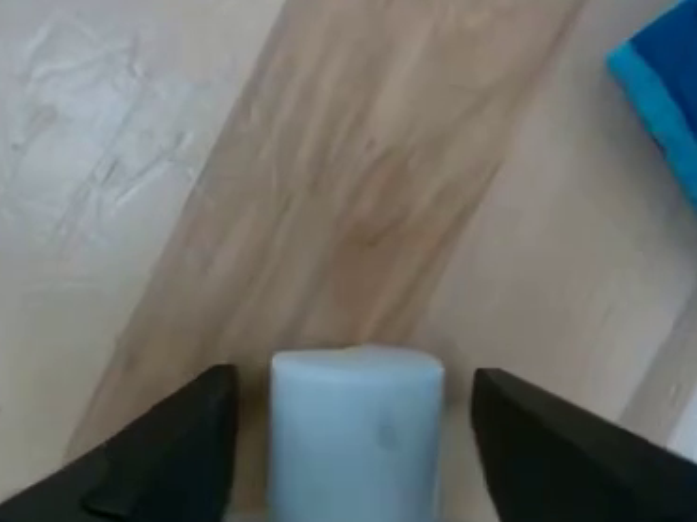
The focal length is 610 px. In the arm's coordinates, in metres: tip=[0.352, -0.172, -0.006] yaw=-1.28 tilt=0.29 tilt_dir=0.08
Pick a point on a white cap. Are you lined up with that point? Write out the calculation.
White cap: pixel (356, 455)
Going straight down, the gripper lands at: (363, 398)
Gap right in the image ~ -0.004 m
Gap up in the image ~ -0.003 m
Image right, in the arm's axes = (cos(yaw), sin(yaw)) = (cos(-1.28), sin(-1.28)) = (0.287, -0.958)
Image up, in the arm's axes = (-sin(yaw), cos(yaw)) = (0.958, 0.287)
Move = gap right * image right + gap up * image up = -0.004 * (0.287, -0.958) + (-0.003) * (0.958, 0.287) = (-0.004, 0.003) m
Goal = tip + move = (0.352, -0.172) + (-0.004, 0.003) = (0.348, -0.169) m
Distance to move = sqrt((-0.004)**2 + 0.003**2) = 0.005 m
Lined up (within 0.02 m)? 0.005 < 0.02, so yes
